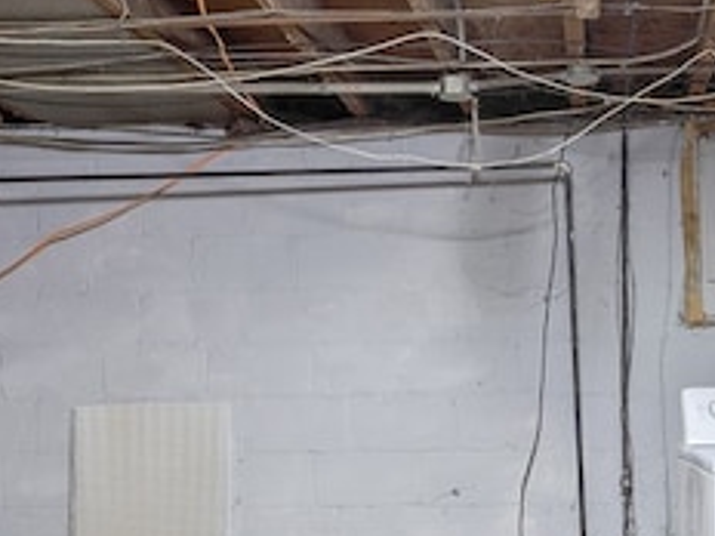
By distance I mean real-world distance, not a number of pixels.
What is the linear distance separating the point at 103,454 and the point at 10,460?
36 cm

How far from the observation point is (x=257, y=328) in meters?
3.30

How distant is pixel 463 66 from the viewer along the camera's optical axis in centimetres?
275

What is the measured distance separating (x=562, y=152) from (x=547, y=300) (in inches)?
20.8

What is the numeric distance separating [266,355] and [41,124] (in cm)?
117

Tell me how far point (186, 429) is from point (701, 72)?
85.7 inches

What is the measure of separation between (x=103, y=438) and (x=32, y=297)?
1.91ft

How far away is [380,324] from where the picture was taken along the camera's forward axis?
318cm

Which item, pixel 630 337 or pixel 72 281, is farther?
pixel 72 281

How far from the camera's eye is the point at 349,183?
327 centimetres

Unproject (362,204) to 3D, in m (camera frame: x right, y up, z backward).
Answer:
(0.04, 0.22, -3.26)

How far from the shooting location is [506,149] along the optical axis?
3.14m

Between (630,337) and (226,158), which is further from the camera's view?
(226,158)

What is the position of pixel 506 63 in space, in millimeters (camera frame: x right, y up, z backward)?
(460, 601, -2635)

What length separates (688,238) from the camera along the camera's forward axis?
2.89 m

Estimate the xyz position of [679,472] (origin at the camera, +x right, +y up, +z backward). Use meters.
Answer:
(1.09, -0.69, -2.71)

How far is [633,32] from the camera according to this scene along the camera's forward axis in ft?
8.52

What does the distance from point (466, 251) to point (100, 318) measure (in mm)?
1352

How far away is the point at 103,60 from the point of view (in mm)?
2950

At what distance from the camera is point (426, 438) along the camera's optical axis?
3.06 meters
